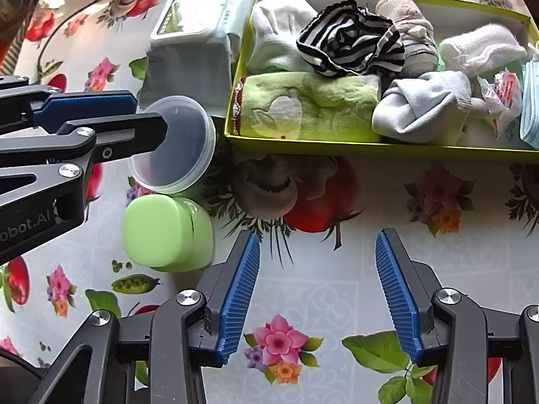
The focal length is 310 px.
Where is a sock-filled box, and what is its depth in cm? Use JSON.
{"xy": [451, 16], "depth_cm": 26.5}
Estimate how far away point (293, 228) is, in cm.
22.9
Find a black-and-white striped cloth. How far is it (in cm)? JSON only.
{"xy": [348, 38], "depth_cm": 22.7}
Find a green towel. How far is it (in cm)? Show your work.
Location: (281, 104)
Edges: (234, 103), (373, 109)
Span in pixels = √((373 − 234)² + (109 − 103)²) = 139 px
Actual span ≈ 10.1 cm
Depth = focal length × actual span ÷ span in pixels = 310 × 10.1 ÷ 139 = 22.5 cm
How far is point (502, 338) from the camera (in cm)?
6.3
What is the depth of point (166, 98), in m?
0.207
